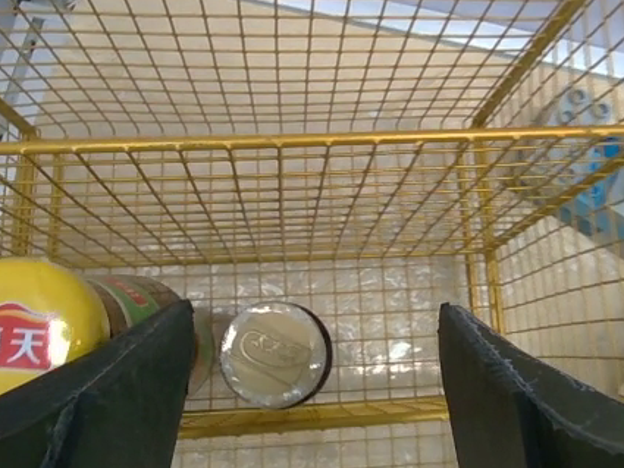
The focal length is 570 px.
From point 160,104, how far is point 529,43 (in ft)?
0.76

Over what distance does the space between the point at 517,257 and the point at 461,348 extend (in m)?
0.25

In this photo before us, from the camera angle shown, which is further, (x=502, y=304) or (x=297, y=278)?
(x=297, y=278)

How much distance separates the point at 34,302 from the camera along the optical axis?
0.376 ft

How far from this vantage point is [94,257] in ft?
1.14

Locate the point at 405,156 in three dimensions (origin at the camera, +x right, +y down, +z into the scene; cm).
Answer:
(6.1, -5.0, 36.5)

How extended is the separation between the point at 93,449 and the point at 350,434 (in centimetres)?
25.5

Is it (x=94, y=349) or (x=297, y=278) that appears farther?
(x=297, y=278)

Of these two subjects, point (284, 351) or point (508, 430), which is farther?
point (284, 351)

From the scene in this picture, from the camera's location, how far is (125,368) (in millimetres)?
105

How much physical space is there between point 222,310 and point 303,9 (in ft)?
0.69

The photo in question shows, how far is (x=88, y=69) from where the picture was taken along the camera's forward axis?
1.241 feet

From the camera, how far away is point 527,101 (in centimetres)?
34.2

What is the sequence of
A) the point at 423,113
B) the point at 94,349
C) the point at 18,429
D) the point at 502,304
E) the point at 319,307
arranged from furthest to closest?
the point at 423,113
the point at 319,307
the point at 502,304
the point at 94,349
the point at 18,429

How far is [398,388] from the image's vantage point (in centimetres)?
33.2

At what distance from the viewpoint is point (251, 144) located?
14.7 cm

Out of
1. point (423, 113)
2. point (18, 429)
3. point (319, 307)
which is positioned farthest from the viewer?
point (423, 113)

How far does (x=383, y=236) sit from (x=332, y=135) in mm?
206

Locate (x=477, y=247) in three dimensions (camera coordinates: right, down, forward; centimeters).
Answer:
(10.1, 0.8, 34.3)

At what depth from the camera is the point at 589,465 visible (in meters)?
0.06

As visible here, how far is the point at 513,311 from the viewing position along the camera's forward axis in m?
0.34

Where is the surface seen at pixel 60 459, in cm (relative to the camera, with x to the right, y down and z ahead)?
(-3.4, 3.1, 8.1)

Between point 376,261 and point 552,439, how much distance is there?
0.907 feet
